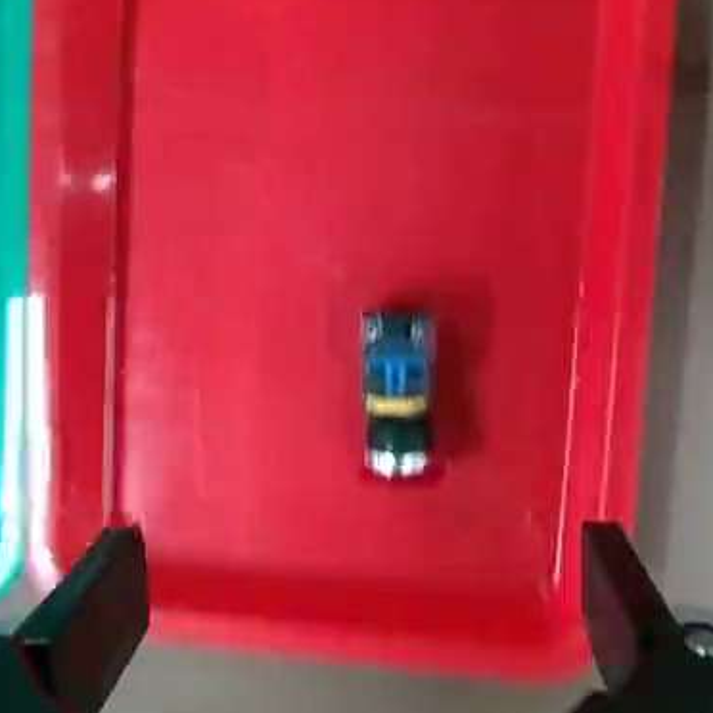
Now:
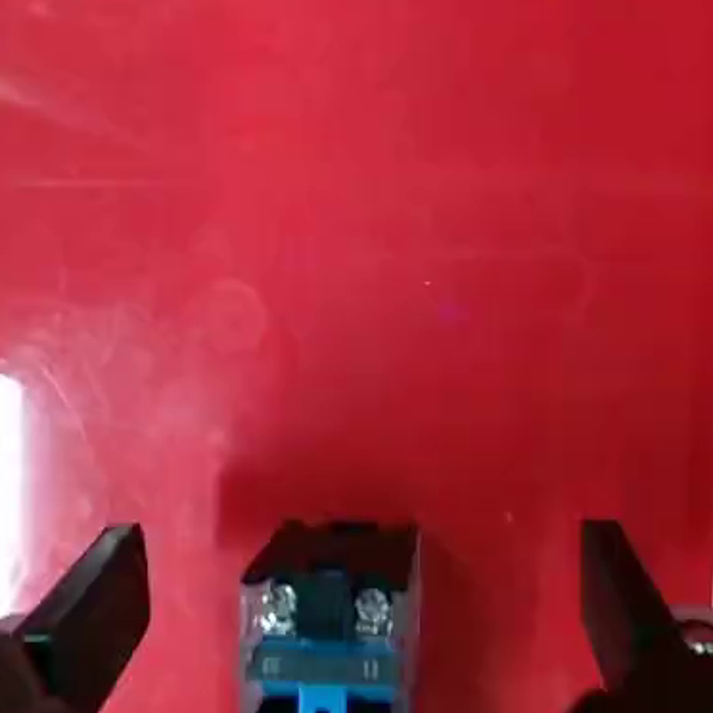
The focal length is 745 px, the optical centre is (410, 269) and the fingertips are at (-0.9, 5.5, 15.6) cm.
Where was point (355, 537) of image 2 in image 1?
[405, 303]
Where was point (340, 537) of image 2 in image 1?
[398, 305]
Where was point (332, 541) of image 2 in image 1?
[395, 306]
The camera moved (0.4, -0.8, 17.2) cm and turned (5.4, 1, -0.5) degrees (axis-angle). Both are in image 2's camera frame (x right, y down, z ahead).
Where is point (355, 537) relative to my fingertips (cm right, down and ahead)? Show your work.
Same point in image 1: (405, 303)
Lens distortion: small
Without the rotation = (405, 303) rotated by (-5.4, -1, 0.5) degrees = (391, 374)
Shift in y = 374 - 537 = -163 px
Pixels from centre = 374 - 269 = 105 px
Depth = (focal length · move down - pixels from centre · move ahead) / shift = (745 · (-0.8) - 105 · 17.2) / (-163) = (-596 - 1806) / (-163) = -2402 / (-163) = 14.7 cm
Right of the camera = (x - centre x) · depth / focal length = (355 - 410) · 14.7 / 745 = -1.1 cm
Down from the camera = (y - centre y) · depth / focal length = (537 - 269) · 14.7 / 745 = 5.3 cm
From the fingertips = (right, down, depth) - fingertips = (-1.1, 5.3, 14.7) - (-0.9, 5.5, 15.6) = (-0.2, -0.2, -0.9) cm
Between the fingers? yes
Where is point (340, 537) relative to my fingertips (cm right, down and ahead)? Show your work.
Same point in image 1: (398, 305)
Lens distortion: small
Without the rotation = (398, 305) rotated by (-5.4, -1, 0.5) degrees = (384, 376)
Shift in y = 376 - 537 = -161 px
Pixels from centre = 376 - 269 = 107 px
Depth = (focal length · move down - pixels from centre · move ahead) / shift = (745 · (-0.8) - 107 · 17.2) / (-161) = (-596 - 1840.4) / (-161) = -2436.4 / (-161) = 15.1 cm
Right of the camera = (x - centre x) · depth / focal length = (340 - 410) · 15.1 / 745 = -1.4 cm
Down from the camera = (y - centre y) · depth / focal length = (537 - 269) · 15.1 / 745 = 5.4 cm
From the fingertips = (right, down, depth) - fingertips = (-1.4, 5.4, 15.1) - (-0.9, 5.5, 15.6) = (-0.5, -0.1, -0.5) cm
Between the fingers? yes
